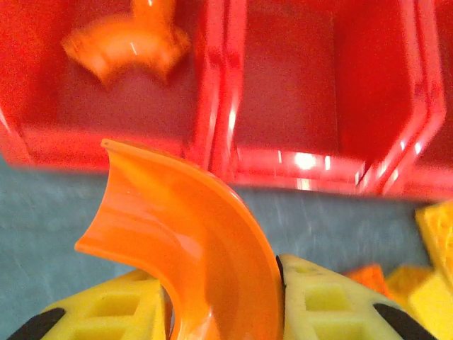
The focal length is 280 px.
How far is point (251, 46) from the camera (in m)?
0.237
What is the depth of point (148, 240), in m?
0.081
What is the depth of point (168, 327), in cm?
6.5
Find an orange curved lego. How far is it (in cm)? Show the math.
Pixel: (168, 221)
Edge pixels: (90, 226), (280, 276)
Size in the image = √((280 − 90)² + (276 − 226)²) = 196 px
Physical size ≈ 5.5 cm
Depth = focal length × physical size / size in the image = 280 × 5.5 / 196 = 7.9 cm
